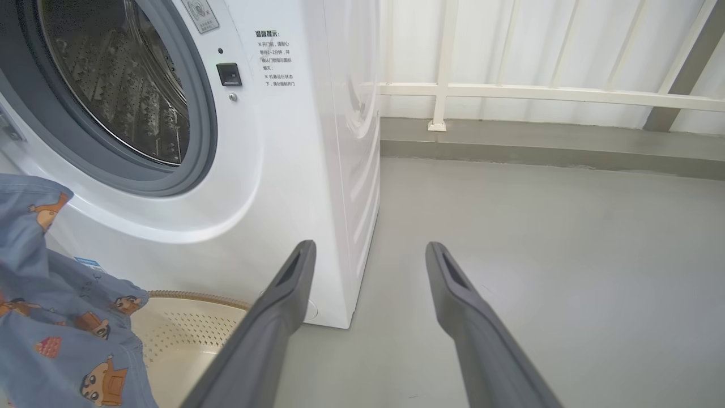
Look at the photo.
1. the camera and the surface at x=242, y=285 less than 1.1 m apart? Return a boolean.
True
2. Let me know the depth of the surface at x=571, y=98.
0.923 m
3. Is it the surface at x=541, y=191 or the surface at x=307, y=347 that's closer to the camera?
The surface at x=307, y=347
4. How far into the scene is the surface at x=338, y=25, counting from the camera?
0.294 m
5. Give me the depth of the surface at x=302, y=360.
0.479 m
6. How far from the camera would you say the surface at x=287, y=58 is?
0.238 m
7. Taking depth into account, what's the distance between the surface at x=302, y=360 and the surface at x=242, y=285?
0.167 m
